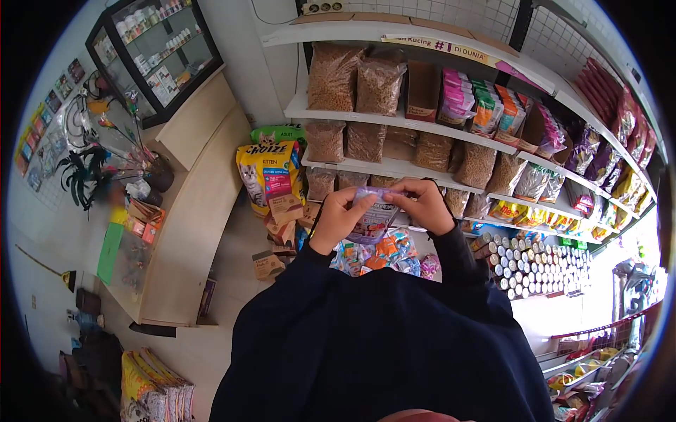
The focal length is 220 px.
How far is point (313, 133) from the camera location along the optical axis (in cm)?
83.2

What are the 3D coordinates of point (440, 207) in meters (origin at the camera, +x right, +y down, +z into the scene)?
(0.158, -0.015, 0.321)

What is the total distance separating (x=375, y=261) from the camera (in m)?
1.278

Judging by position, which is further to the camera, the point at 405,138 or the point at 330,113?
the point at 405,138

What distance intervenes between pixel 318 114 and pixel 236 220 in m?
1.080

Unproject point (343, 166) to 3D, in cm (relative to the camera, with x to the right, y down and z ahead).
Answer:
(0.9, -22.4, 93.6)

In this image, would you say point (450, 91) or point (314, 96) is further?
point (314, 96)

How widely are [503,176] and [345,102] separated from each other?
2.275 feet

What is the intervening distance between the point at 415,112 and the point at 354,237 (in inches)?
18.19

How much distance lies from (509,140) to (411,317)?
695mm

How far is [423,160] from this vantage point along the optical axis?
870mm

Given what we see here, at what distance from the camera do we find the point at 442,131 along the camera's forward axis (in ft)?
2.074

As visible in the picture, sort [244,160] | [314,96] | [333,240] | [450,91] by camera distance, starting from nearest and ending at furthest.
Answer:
[333,240]
[450,91]
[314,96]
[244,160]

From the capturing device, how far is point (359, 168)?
92.3cm

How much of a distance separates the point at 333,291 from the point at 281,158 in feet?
3.122

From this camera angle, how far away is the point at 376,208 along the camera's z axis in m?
0.362

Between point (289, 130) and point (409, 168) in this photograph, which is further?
point (289, 130)

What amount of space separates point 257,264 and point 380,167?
33.23 inches

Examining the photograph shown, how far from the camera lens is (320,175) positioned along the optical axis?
1045mm

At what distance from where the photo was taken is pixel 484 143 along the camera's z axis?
606 millimetres

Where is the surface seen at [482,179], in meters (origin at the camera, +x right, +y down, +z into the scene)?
(0.594, -0.162, 0.768)

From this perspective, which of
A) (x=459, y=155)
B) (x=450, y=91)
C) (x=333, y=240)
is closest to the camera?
(x=333, y=240)

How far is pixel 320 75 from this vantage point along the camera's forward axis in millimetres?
554
